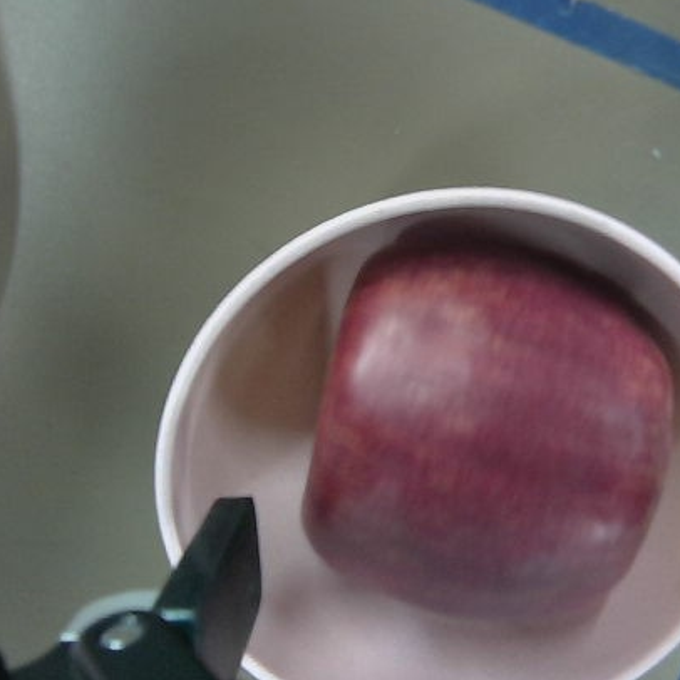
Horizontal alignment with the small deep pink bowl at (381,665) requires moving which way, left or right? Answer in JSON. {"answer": "left"}
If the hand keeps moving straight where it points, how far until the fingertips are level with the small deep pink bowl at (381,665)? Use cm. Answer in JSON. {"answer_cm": 1.3}
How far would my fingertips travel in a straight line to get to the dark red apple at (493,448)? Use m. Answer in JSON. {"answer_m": 0.028}
